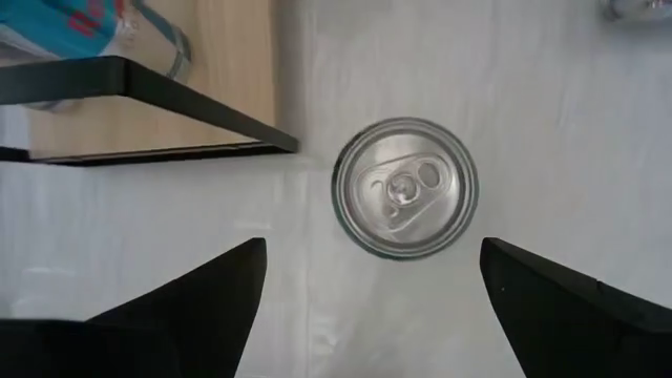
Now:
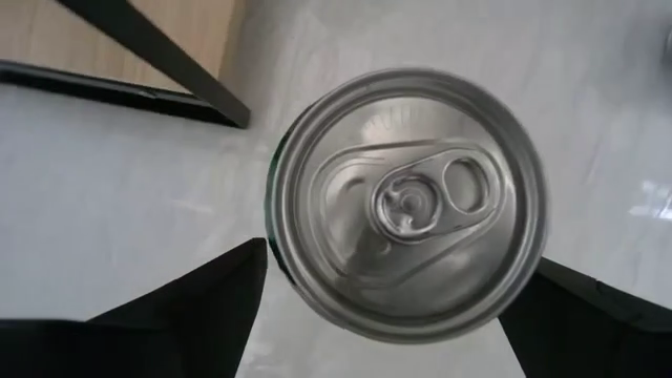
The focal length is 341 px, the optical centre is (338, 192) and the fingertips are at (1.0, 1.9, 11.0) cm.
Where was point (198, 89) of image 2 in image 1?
[268, 139]
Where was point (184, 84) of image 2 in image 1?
[256, 137]
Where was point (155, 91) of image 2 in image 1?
[237, 145]
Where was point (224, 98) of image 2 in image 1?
[281, 138]
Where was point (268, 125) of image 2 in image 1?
[311, 145]
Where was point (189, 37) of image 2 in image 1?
[250, 104]
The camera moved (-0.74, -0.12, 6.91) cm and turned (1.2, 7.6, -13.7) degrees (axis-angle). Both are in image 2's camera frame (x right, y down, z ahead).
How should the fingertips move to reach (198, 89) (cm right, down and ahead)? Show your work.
Same point in image 1: (268, 139)
Lens distortion: small
With the camera's turn undone = (268, 139) rotated by (-1.2, -7.6, 13.7) degrees = (234, 124)
Disparity in x = 234 - 198 = 36 px
Pixels from centre = 234 - 338 = -104 px
Depth = (focal length · move right - pixels from centre · move ahead) / disparity = (341 · (-0.74) - (-104) · 6.91) / 36 = (-252.34 - (-718.64)) / 36 = 466.3 / 36 = 13.0 cm
Right of the camera = (x - centre x) · depth / focal length = (198 - 338) · 13.0 / 341 = -5.3 cm
Down from the camera = (y - centre y) · depth / focal length = (89 - 192) · 13.0 / 341 = -3.9 cm
From the fingertips = (right, down, depth) - fingertips = (-5.3, -3.9, 13.0) - (1.0, 1.9, 11.0) = (-6.3, -5.8, 2.0) cm
Between the fingers? no
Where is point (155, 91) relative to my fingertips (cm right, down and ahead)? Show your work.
Same point in image 1: (237, 145)
Lens distortion: small
With the camera's turn undone = (237, 145) rotated by (-1.2, -7.6, 13.7) degrees = (200, 121)
Disparity in x = 200 - 155 = 45 px
Pixels from centre = 200 - 338 = -138 px
Depth = (focal length · move right - pixels from centre · move ahead) / disparity = (341 · (-0.74) - (-138) · 6.91) / 45 = (-252.34 - (-953.58)) / 45 = 701.24 / 45 = 15.6 cm
Right of the camera = (x - centre x) · depth / focal length = (155 - 338) · 15.6 / 341 = -8.4 cm
Down from the camera = (y - centre y) · depth / focal length = (91 - 192) · 15.6 / 341 = -4.6 cm
From the fingertips = (right, down, depth) - fingertips = (-8.4, -4.6, 15.6) - (1.0, 1.9, 11.0) = (-9.4, -6.5, 4.6) cm
Between the fingers? no
